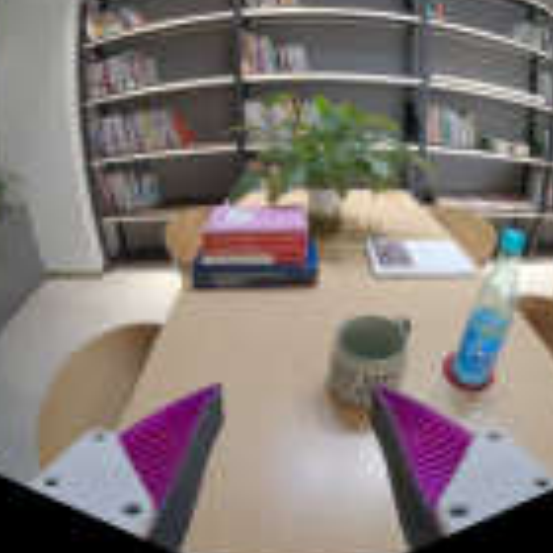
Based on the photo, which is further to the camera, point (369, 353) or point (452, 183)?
point (452, 183)

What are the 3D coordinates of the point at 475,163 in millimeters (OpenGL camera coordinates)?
(1494, 830, -2180)

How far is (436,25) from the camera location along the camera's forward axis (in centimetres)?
146.6

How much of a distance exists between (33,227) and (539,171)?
12.845 feet

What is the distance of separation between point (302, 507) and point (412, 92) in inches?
91.43

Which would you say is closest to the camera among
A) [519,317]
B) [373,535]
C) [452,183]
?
[373,535]

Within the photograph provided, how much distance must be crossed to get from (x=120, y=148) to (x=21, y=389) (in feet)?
5.428

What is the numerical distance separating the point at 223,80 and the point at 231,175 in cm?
71.9

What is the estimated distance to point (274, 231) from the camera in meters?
0.664

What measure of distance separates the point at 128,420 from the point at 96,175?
224.3 centimetres

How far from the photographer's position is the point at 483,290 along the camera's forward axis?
0.380m

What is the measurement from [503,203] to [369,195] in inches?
60.13

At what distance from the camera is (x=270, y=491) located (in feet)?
1.080

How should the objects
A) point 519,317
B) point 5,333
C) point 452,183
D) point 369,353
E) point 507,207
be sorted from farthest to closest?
point 452,183 → point 507,207 → point 5,333 → point 519,317 → point 369,353

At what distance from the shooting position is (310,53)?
186.9 centimetres

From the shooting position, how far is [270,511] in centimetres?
30.6

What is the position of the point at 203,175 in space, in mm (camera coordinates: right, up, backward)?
(-522, 704, -2330)

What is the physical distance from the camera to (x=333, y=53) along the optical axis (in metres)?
1.858

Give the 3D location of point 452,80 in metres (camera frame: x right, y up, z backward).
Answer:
(1.057, 1.175, -1.642)

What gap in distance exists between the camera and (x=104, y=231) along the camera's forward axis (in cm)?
231.0

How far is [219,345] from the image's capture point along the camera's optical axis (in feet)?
1.821

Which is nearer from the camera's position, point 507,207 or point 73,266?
point 507,207

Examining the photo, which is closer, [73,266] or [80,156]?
[80,156]
